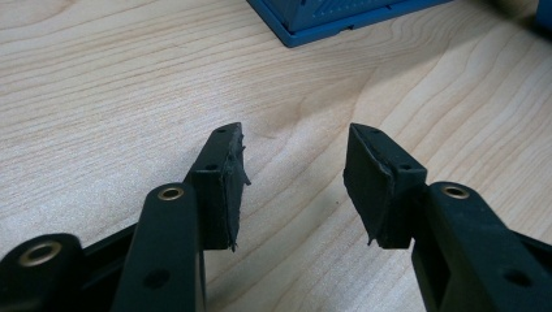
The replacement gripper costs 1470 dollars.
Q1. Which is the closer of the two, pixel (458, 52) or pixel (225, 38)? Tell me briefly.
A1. That would be pixel (225, 38).

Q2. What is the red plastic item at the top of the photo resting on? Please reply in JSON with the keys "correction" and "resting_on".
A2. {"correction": "The plastic item at the top is blue, not red.", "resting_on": "a light surface with a wood-grain pattern"}

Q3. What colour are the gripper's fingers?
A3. Black

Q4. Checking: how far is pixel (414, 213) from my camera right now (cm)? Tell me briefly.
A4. It's 7.5 cm away.

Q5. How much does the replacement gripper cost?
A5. 1470 dollars

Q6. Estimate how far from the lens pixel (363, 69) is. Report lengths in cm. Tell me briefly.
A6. I'd estimate 16.0 cm.

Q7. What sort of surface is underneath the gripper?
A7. It's a pale surface with a wood-grain pattern.

